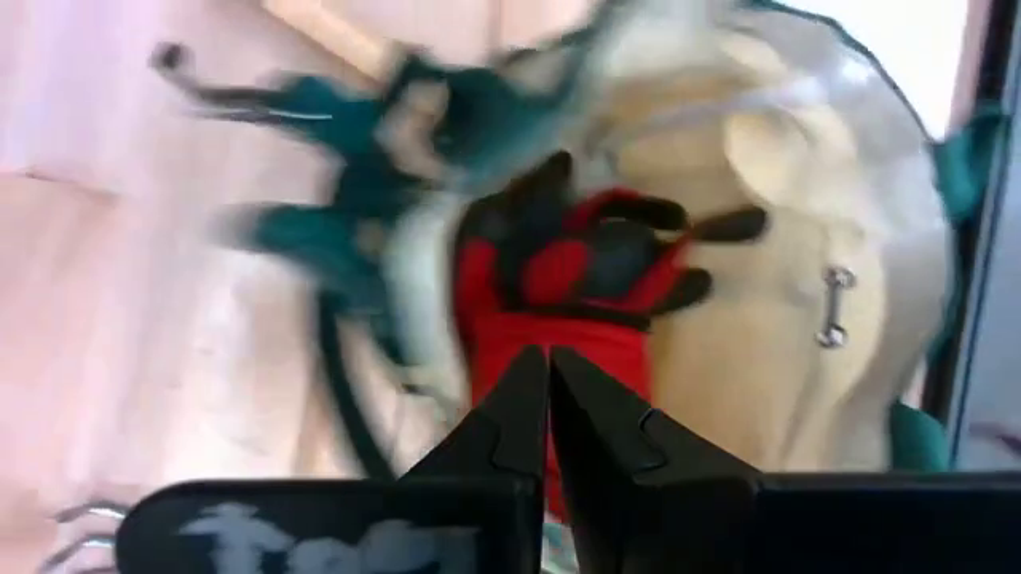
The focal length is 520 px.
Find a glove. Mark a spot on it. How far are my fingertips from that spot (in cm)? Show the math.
Where the fingertips would meet: pixel (559, 372), depth: about 10.9 cm
Glove: pixel (568, 273), depth: about 20.0 cm
Ahead = object depth - fingertip depth = 20.0 - 10.9 = 9.1 cm
Right of the fingertips: about 1.2 cm
Down from the fingertips: about -2.3 cm
Distance = sqrt(ahead^2 + right^2 + down^2) = sqrt(9.1^2 + 1.2^2 + (-2.3)^2) = 9.5 cm
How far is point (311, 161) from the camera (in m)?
0.239
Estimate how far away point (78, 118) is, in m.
0.212
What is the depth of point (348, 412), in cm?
24.7
